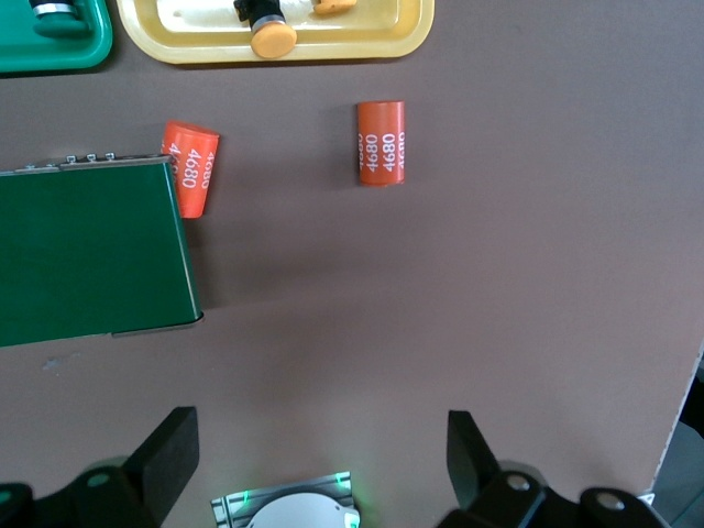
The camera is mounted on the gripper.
Estimate how far the spot at 3,134 lies from the spot at 296,384 in the physical scene. Reply in plain English. Just about 0.394 meters.
Say the depth of the spot at 3,134. Reply in plain English. The spot at 3,134 sits about 0.376 meters away.
I wonder if the spot at 562,240 is further away from the camera than the spot at 221,44. True or false? True
Would you say the spot at 163,384 lies more than 0.3 meters from where the camera is? True or false? True
The spot at 286,457 and the spot at 78,102: which of them is farther from the lens? Reply in plain English. The spot at 286,457 is more distant.
Looking at this photo, what's the depth of the spot at 296,384? Reply in plain English. Estimated at 0.540 meters.
What's the 3D distance the spot at 221,44 to the spot at 163,384? Reply in plain English. Around 0.377 meters.
